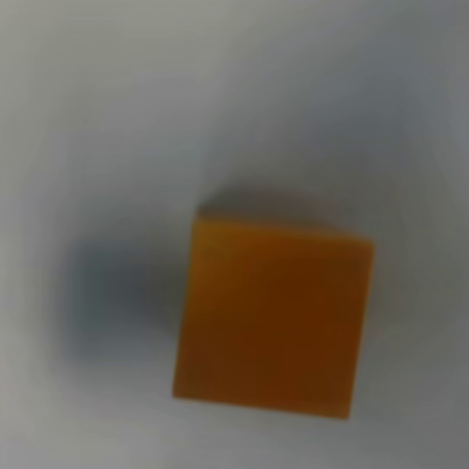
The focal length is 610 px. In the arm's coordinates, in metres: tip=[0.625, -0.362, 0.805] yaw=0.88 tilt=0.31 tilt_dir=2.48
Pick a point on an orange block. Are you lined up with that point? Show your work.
Orange block: pixel (271, 313)
Where the gripper would land: (215, 375)
Gap right in the image ≈ 0.013 m
Gap up in the image ≈ 0.014 m
Image right, in the arm's axes = (cos(yaw), sin(yaw)) = (cos(0.88), sin(0.88)) = (0.637, 0.771)
Image up, in the arm's axes = (-sin(yaw), cos(yaw)) = (-0.771, 0.637)
Move = gap right · image right + gap up · image up = 0.013 · (0.637, 0.771) + 0.014 · (-0.771, 0.637) = (-0.003, 0.019) m
Target = tip + move = (0.625, -0.362) + (-0.003, 0.019) = (0.622, -0.343) m
Distance to move = √((-0.003)² + 0.019²) = 0.019 m
Lined up (within 0.02 m)? 0.019 < 0.02, so yes
